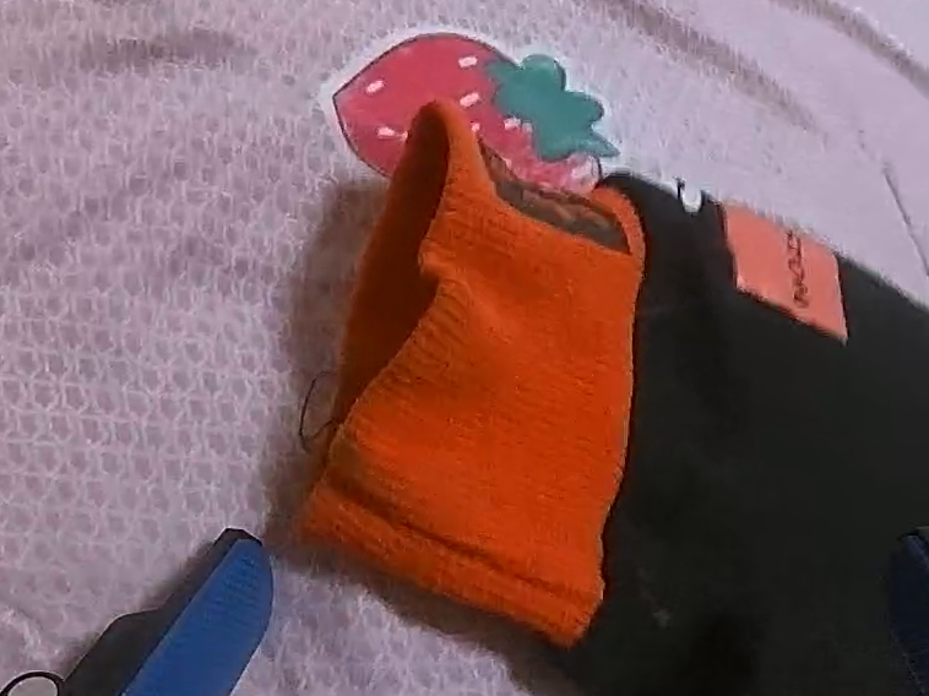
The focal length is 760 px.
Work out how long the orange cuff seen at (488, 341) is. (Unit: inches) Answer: 2.8
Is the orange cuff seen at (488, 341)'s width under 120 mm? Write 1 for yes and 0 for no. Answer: 1
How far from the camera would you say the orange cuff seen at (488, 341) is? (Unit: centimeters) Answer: 11.7
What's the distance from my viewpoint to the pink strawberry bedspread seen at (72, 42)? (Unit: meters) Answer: 0.118
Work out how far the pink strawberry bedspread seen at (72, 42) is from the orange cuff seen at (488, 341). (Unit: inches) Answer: 4.1
